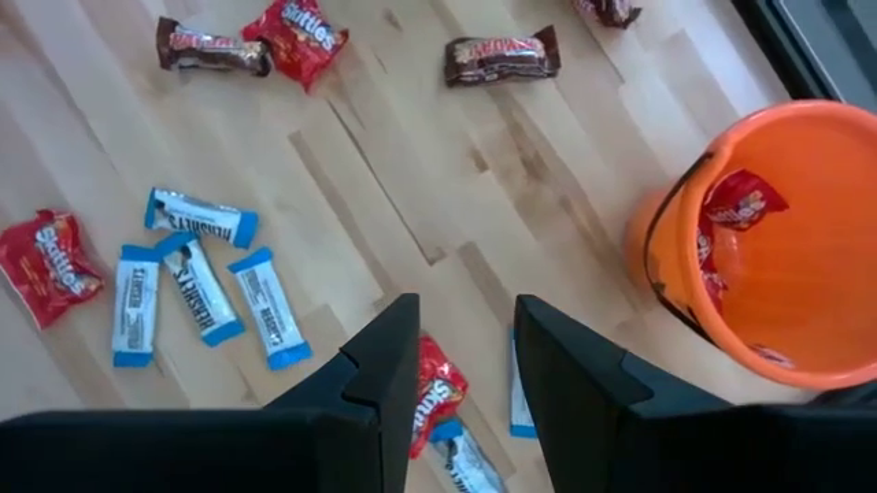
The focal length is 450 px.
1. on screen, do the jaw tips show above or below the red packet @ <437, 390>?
above
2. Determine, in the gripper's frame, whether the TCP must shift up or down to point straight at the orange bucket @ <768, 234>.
down
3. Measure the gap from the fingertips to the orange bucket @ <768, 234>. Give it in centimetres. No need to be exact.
36 centimetres
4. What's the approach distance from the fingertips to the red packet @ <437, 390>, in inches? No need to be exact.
8 inches
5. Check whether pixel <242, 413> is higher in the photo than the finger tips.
no
